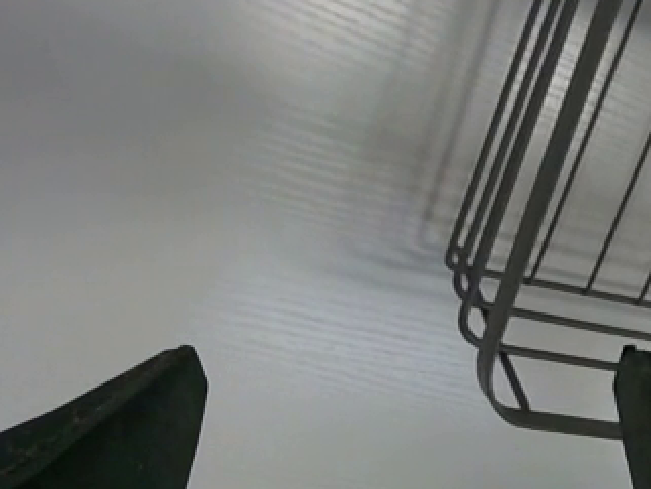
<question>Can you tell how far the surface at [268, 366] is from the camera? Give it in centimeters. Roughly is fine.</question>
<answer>35</answer>
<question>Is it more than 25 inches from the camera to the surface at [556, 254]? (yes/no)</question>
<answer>no</answer>
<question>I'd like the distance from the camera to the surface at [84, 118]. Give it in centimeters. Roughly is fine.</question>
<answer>30</answer>
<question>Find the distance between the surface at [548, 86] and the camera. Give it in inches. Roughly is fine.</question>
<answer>13</answer>
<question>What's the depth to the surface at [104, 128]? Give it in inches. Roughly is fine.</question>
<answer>12</answer>
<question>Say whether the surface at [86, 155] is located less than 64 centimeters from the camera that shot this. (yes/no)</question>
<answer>yes</answer>
